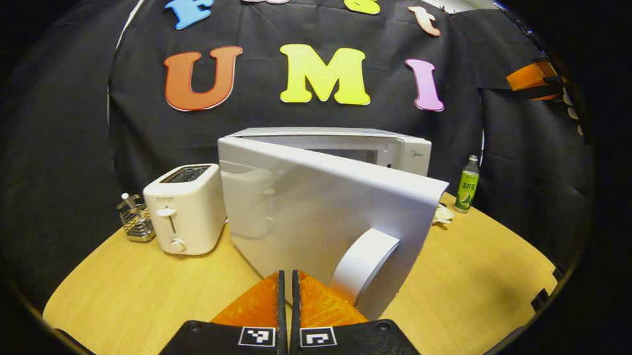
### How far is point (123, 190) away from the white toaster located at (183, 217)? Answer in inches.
Looks like 22.8in.

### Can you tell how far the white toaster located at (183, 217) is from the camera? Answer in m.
Around 0.291m.

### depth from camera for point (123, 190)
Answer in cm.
The camera is 54.3cm from point (123, 190).

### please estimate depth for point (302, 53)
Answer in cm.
Close to 65.5cm.

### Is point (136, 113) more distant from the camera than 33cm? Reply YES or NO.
YES

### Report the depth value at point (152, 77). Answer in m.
Close to 0.496m.

